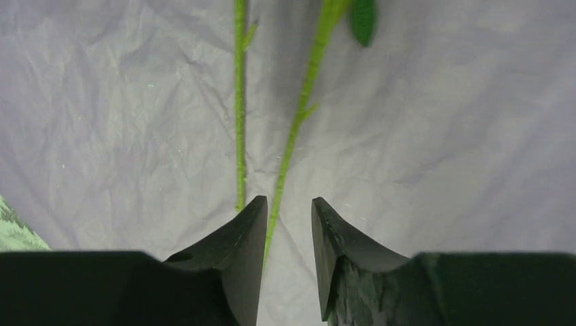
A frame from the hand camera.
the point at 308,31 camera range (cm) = 16
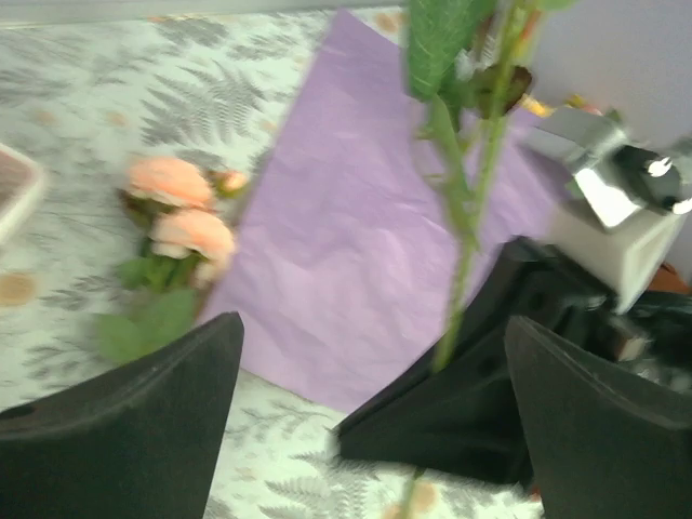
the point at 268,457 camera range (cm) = 42
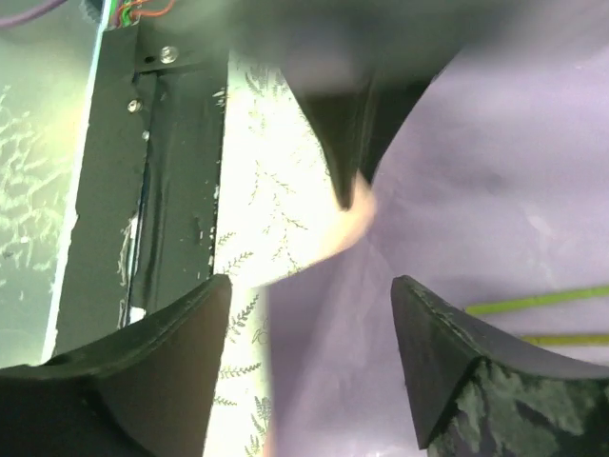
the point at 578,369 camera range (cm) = 6
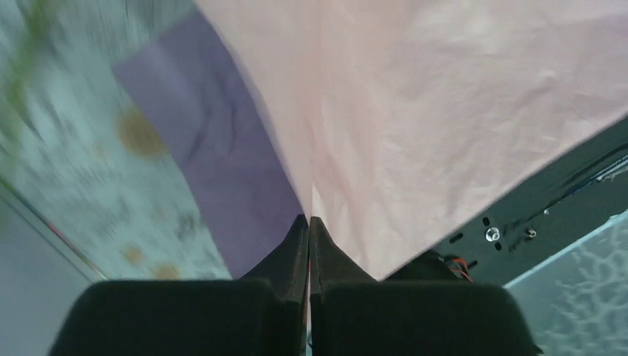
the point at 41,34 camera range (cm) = 25
